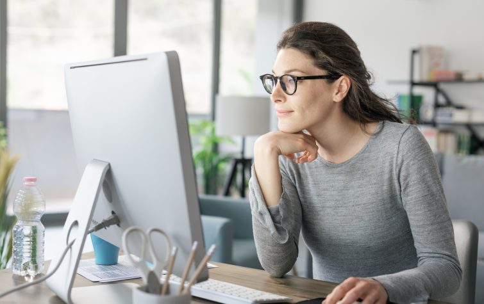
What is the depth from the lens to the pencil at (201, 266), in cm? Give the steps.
Opposite edges: (215, 245), (185, 293)
Actual size across the view ≈ 9.5 cm
Size in pixels = √((215 − 185)² + (293 − 245)²) = 57 px
Focal length ≈ 930 px
Depth = focal length × actual size ÷ size in pixels = 930 × 9.5 ÷ 57 = 155.0 cm
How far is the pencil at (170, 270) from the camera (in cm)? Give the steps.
Opposite edges: (174, 246), (164, 295)
Actual size across the view ≈ 8.3 cm
Size in pixels = √((174 − 164)² + (295 − 246)²) = 50 px
Depth = focal length × actual size ÷ size in pixels = 930 × 8.3 ÷ 50 = 154.4 cm
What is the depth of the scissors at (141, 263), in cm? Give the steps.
Opposite edges: (153, 227), (153, 293)
Actual size across the view ≈ 11.2 cm
Size in pixels = 293 − 227 = 66 px
Depth = focal length × actual size ÷ size in pixels = 930 × 11.2 ÷ 66 = 157.8 cm
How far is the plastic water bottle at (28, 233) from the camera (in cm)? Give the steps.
Opposite edges: (30, 177), (27, 277)
Actual size across the view ≈ 21.8 cm
Size in pixels = √((30 − 27)² + (277 − 177)²) = 100 px
Depth = focal length × actual size ÷ size in pixels = 930 × 21.8 ÷ 100 = 202.7 cm
